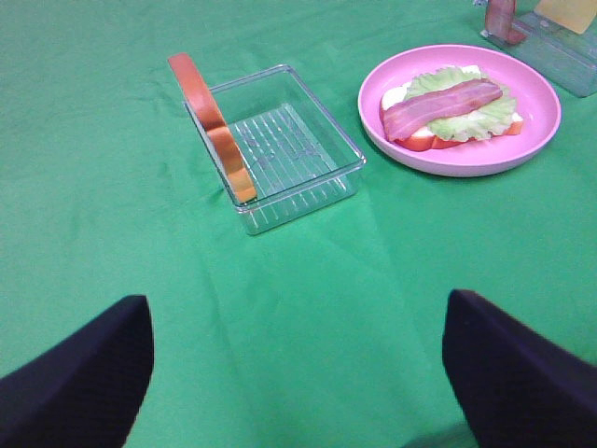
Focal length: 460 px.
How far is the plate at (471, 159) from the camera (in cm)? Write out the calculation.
Physical size ≈ 20.5 cm
Edges: (359, 111), (560, 111)
Size in pixels = 560 - 359 = 201 px
Depth = focal length × physical size / size in pixels = 460 × 20.5 / 201 = 46.9 cm
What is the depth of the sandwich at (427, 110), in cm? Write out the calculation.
Physical size ≈ 13.9 cm
Edges: (382, 119), (510, 95)
Size in pixels = √((510 - 382)² + (119 - 95)²) = 130 px
Depth = focal length × physical size / size in pixels = 460 × 13.9 / 130 = 49.2 cm
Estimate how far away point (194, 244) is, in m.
0.446
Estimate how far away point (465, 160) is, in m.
0.482
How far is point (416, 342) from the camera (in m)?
0.365
